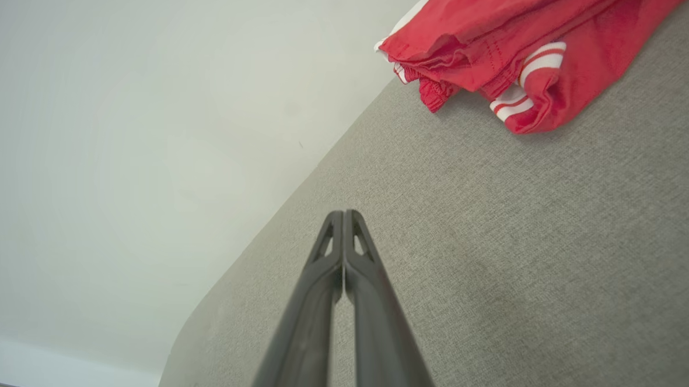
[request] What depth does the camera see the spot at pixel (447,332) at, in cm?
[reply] About 17.1 cm.
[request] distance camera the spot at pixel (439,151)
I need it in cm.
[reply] About 27.0 cm.
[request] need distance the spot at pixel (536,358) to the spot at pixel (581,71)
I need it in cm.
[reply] About 17.2 cm.
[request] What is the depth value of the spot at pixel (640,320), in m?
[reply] About 0.112 m.
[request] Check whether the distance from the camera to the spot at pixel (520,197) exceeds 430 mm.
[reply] No.
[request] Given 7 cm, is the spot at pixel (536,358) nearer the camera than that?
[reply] No.
